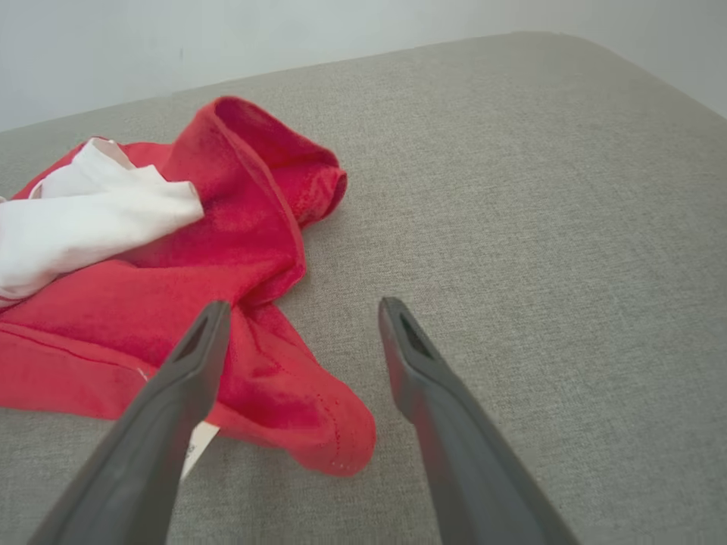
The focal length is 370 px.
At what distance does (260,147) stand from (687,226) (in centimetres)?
22.7

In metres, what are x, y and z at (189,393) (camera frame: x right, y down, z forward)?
(-0.037, 0.026, 0.074)

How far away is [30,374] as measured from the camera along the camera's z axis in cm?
14.4

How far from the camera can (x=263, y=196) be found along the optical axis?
16.0cm

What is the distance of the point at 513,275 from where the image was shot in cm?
19.7

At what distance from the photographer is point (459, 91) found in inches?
12.71

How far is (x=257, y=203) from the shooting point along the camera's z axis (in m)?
0.163

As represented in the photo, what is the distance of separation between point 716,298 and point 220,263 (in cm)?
23.5

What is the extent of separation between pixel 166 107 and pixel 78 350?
298 millimetres

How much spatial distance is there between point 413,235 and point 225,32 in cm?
48.9

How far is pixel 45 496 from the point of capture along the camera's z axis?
133 mm

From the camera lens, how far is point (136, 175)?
166 millimetres

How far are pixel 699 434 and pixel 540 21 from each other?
0.614m

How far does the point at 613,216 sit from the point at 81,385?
28.2 cm

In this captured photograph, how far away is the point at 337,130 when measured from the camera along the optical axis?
11.27 inches

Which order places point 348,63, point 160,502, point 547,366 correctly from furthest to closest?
point 348,63
point 547,366
point 160,502

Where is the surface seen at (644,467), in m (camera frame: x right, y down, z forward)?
(0.110, 0.077, 0.148)

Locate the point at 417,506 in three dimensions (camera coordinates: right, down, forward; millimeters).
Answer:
(21, 90, 138)

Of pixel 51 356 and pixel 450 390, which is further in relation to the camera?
pixel 51 356

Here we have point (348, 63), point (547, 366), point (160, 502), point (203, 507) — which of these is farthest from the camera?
point (348, 63)

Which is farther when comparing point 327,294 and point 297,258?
point 327,294

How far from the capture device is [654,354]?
173 millimetres
